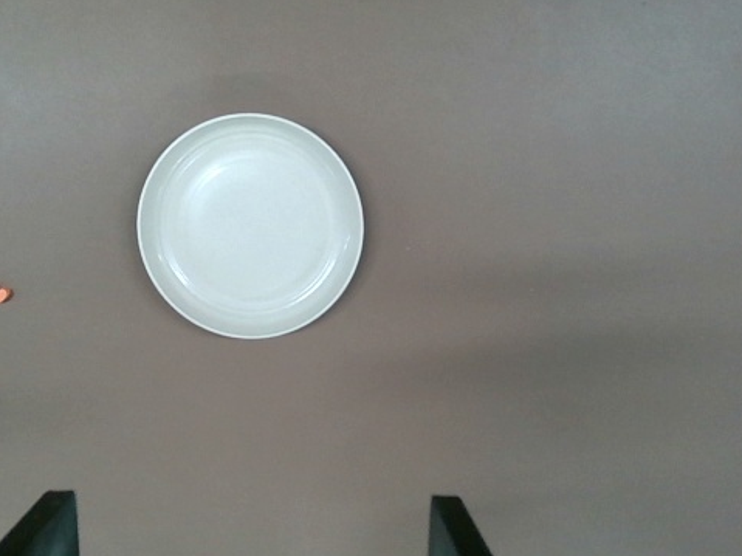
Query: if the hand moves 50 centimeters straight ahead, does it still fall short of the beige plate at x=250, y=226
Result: no
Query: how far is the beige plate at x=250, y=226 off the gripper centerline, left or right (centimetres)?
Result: 2.9 centimeters left
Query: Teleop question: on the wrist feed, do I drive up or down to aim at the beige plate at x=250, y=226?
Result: up
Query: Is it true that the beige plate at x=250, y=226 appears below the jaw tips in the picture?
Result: no
